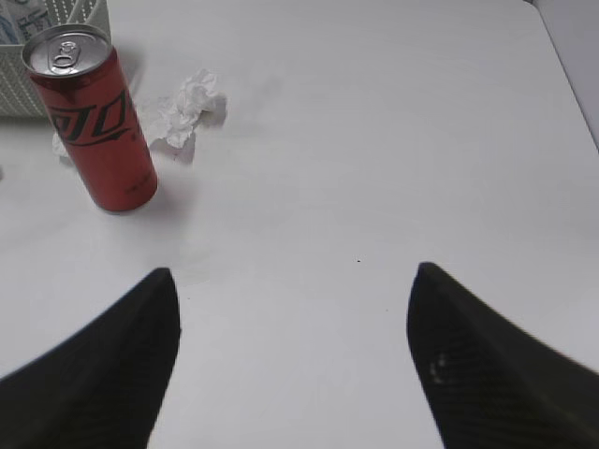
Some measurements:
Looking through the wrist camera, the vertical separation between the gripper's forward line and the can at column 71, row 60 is 38 mm up.
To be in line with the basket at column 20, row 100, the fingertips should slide 241 mm to the left.
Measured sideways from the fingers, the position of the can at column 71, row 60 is 132 mm to the left.
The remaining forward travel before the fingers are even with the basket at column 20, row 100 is 322 mm.
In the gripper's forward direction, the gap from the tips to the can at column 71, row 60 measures 195 mm.
